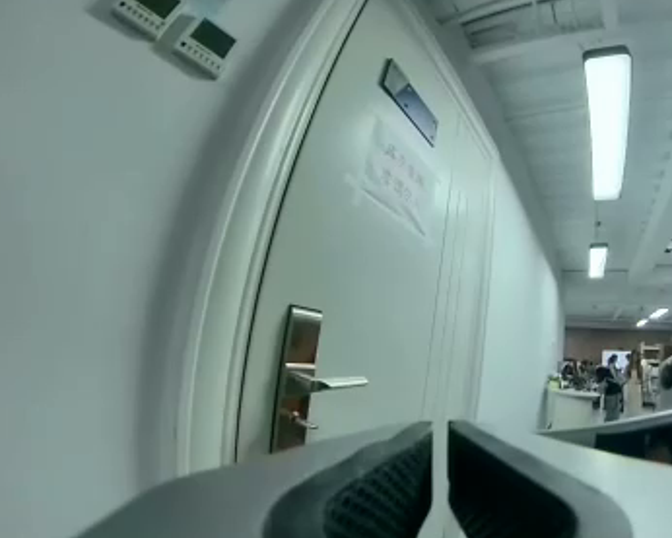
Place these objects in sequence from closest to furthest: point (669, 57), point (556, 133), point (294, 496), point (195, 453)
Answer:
point (294, 496)
point (195, 453)
point (669, 57)
point (556, 133)

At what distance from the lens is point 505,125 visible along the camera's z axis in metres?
1.504

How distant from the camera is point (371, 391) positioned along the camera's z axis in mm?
651

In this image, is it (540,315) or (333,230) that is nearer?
(333,230)

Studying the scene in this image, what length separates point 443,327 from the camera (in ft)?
2.888

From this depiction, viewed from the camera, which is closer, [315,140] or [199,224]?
[199,224]

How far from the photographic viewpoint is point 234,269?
44.8 cm

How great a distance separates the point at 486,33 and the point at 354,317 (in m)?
1.455

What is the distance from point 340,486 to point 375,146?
0.710m

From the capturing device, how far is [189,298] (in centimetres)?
40.2

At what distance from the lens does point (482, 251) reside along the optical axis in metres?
1.096

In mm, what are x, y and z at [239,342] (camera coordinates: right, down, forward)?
(-151, 111, 461)

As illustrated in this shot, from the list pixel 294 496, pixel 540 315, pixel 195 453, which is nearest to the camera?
pixel 294 496

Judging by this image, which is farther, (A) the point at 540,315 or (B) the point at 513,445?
(A) the point at 540,315

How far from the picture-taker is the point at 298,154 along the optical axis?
541 mm

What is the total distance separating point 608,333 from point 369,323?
4.357 m

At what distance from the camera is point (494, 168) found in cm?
122.5

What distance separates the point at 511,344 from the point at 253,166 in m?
1.623

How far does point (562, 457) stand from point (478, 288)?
1.130 metres

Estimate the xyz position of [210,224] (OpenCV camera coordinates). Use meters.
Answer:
(-0.176, -0.061, 0.422)

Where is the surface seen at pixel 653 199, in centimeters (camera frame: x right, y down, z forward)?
(251.7, -64.6, 144.9)

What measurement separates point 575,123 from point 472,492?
2.078 meters

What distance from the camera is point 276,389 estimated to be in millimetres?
495
